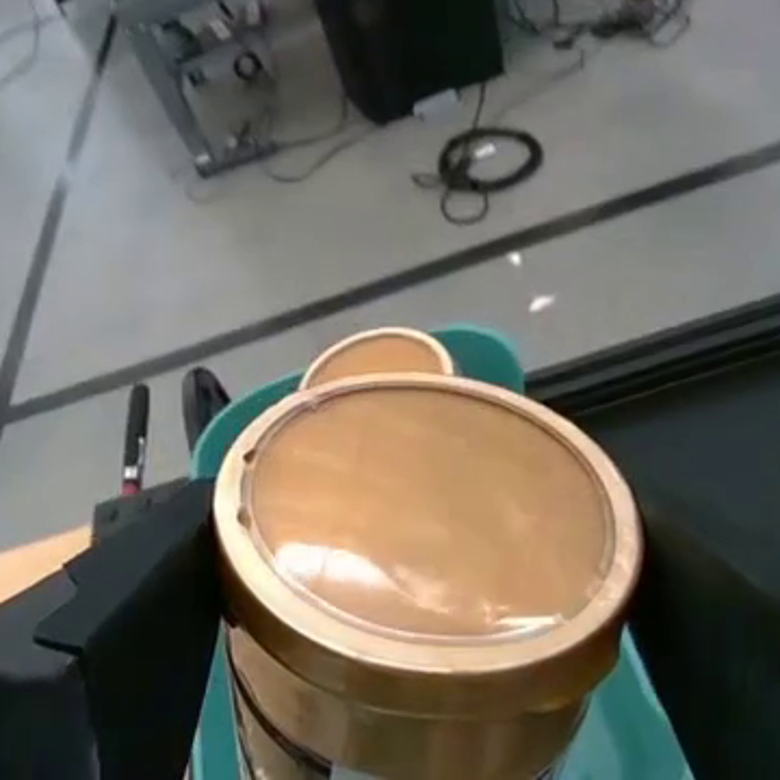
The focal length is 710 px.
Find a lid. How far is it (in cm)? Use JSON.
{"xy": [384, 349], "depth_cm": 26.0}
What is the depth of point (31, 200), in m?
2.78
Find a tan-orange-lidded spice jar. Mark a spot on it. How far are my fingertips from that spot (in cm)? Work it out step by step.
Where the fingertips would meet: at (415, 520), depth ~ 11.0 cm
Tan-orange-lidded spice jar: at (427, 518), depth ~ 9.2 cm
Ahead = object depth - fingertip depth = 9.2 - 11.0 = -1.8 cm
Right of the fingertips ~ 0.0 cm
Down from the fingertips ~ -0.3 cm
Straight-line distance = sqrt(ahead**2 + right**2 + down**2) = sqrt((-1.8)**2 + 0.0**2 + (-0.3)**2) = 1.8 cm
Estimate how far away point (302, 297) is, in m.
1.86
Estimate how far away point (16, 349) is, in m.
2.15
